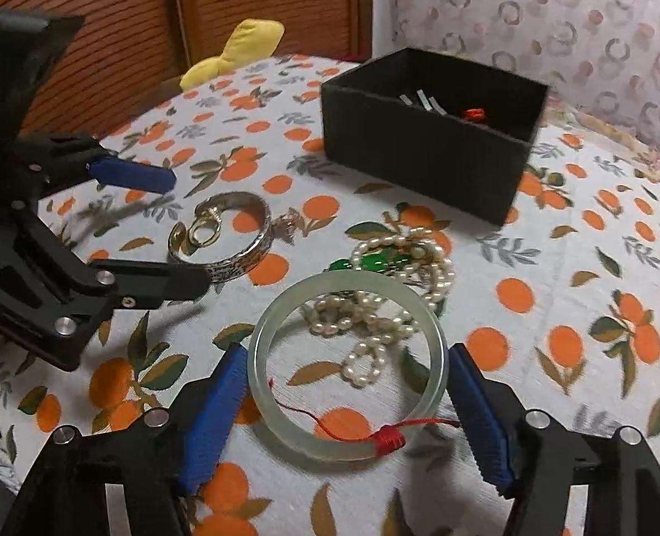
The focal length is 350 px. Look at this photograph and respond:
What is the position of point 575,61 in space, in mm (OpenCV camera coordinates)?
(1334, -1141, 1277)

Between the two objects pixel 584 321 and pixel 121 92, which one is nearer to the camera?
pixel 584 321

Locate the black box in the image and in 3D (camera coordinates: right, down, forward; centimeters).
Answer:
(433, 131), at (5.4, -7.3, 16.7)

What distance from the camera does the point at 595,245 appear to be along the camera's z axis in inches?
6.68

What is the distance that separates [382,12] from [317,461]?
2431mm

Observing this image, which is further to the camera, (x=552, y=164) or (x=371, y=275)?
(x=552, y=164)

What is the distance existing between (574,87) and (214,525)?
2210 millimetres

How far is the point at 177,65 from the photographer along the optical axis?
28.96 inches

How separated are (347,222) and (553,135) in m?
0.237

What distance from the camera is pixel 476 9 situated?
1.450 metres

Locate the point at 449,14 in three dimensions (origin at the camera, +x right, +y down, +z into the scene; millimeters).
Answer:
(700, -1536, 1575)

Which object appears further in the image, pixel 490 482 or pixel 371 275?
pixel 371 275

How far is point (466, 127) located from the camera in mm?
153

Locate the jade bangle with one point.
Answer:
[349,371]

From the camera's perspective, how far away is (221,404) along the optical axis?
91 millimetres

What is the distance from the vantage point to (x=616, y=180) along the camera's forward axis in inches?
8.45

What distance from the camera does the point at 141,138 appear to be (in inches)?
11.45

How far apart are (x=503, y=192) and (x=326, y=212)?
101 mm

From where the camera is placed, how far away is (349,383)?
5.22 inches
